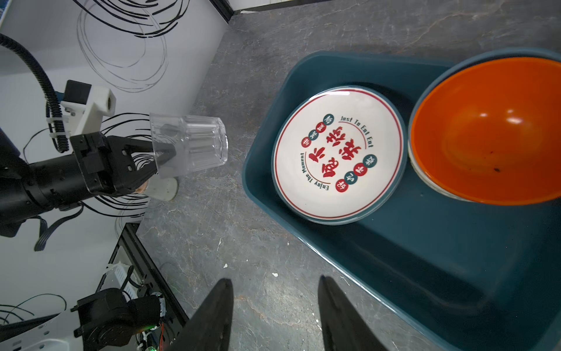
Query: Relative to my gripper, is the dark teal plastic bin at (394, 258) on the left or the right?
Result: Going by the photo, right.
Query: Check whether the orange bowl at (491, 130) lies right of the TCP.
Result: yes
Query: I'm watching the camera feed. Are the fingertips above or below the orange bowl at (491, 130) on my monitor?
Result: The fingertips appear below the orange bowl at (491, 130) in the image.
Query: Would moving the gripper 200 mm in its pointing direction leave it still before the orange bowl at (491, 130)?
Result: no
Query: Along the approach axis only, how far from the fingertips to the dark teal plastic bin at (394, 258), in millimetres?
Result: I'd say 118 mm.
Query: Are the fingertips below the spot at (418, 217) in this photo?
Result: Yes.
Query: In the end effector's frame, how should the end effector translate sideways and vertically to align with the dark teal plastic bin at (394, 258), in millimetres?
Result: Move the gripper 159 mm to the right and 118 mm down.
